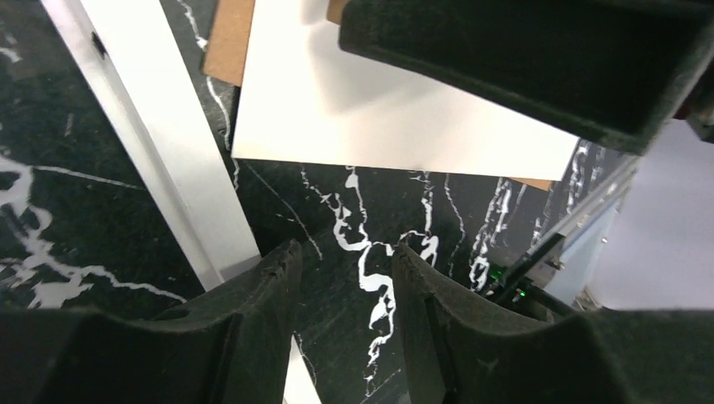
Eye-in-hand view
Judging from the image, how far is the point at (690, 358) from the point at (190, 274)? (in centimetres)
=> Around 13.3 centimetres
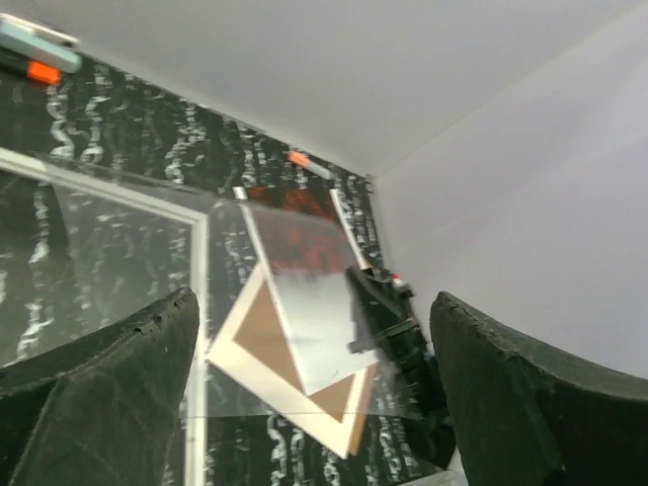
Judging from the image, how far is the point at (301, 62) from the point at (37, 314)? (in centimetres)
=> Around 60.0 centimetres
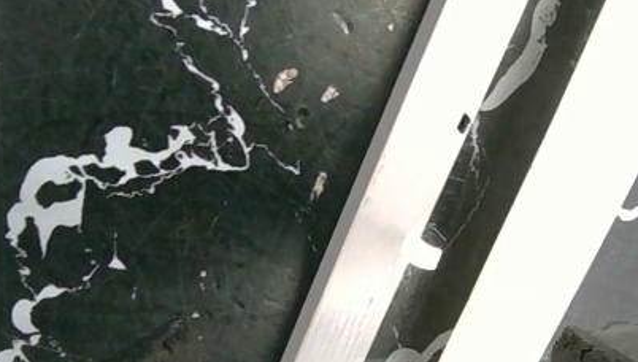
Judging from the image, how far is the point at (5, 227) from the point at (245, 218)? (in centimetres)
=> Around 5.9 centimetres
